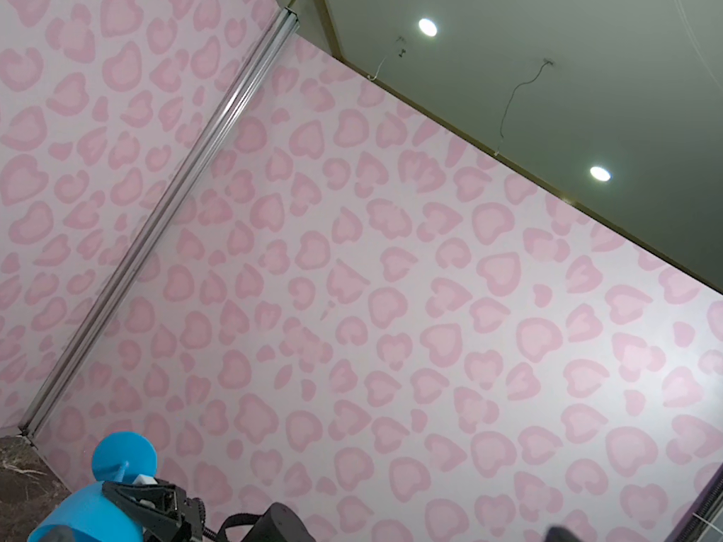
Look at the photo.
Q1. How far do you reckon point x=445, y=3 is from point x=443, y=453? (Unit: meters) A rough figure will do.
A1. ~2.33 m

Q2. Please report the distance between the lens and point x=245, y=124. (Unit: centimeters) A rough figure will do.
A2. 94 cm from the camera.

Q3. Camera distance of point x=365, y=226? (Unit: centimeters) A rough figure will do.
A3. About 89 cm.

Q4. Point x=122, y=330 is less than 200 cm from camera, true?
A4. yes

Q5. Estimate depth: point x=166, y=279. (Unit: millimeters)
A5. Looks like 931 mm.

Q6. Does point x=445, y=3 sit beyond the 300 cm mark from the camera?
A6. no

